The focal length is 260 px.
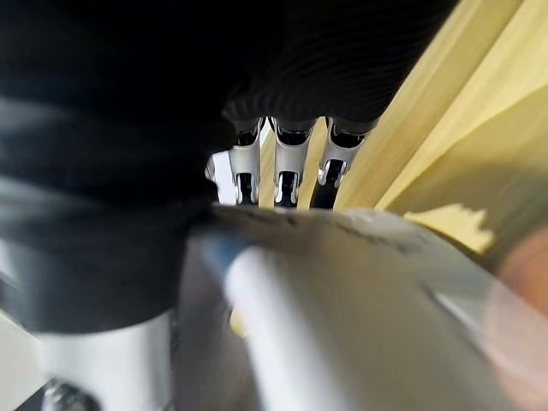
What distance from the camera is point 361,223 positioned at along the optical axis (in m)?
0.078

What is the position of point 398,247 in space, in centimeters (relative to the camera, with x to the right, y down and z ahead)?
(3.8, 0.9, 7.3)

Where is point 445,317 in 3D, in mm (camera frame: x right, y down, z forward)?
(44, 24, 62)

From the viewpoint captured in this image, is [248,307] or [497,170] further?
[497,170]

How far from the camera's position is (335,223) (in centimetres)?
7.0

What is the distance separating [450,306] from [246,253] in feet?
0.177

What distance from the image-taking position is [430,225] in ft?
0.373

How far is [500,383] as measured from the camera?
57mm

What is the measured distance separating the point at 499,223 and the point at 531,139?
31 mm

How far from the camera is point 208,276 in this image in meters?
0.065

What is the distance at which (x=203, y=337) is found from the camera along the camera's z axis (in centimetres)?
6.8

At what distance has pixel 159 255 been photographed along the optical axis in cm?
5.3

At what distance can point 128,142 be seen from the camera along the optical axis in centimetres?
4.1

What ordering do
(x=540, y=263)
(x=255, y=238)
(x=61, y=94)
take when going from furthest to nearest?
(x=540, y=263)
(x=255, y=238)
(x=61, y=94)

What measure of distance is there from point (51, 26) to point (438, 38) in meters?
0.126

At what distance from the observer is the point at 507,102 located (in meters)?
0.088

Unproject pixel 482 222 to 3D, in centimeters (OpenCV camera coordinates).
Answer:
(8.5, 0.2, 10.0)

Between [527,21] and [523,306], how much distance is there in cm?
10.0

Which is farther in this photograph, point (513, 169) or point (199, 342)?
point (513, 169)

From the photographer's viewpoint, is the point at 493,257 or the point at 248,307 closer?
the point at 248,307

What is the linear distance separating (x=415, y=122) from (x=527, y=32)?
0.139 ft

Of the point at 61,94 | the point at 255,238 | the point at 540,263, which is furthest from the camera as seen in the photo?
the point at 540,263
